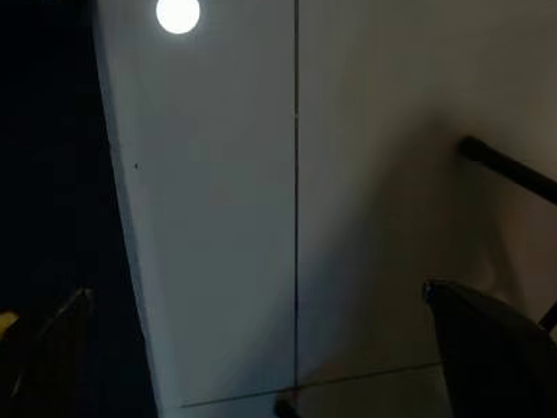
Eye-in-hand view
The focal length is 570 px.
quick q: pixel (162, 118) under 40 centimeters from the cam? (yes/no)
no
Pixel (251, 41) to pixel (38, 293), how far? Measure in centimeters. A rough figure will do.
34 centimeters
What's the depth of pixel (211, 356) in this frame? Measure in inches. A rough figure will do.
27 inches
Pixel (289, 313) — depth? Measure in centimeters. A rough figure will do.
70 centimeters
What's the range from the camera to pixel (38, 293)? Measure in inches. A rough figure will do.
23 inches
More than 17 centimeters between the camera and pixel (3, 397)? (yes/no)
no
